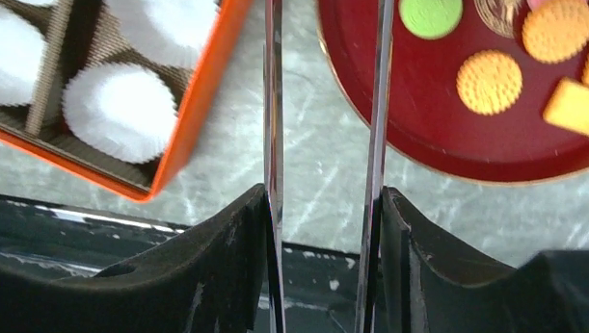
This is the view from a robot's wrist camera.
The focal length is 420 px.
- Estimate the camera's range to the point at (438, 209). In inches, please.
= 14.6
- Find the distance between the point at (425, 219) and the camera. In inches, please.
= 4.1
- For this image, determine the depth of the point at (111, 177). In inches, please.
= 13.9
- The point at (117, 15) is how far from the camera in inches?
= 12.3
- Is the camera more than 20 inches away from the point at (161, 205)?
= Nope
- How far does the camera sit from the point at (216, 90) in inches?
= 14.0
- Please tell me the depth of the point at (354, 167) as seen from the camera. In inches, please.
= 14.4
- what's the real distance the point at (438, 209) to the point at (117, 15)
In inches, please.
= 12.0
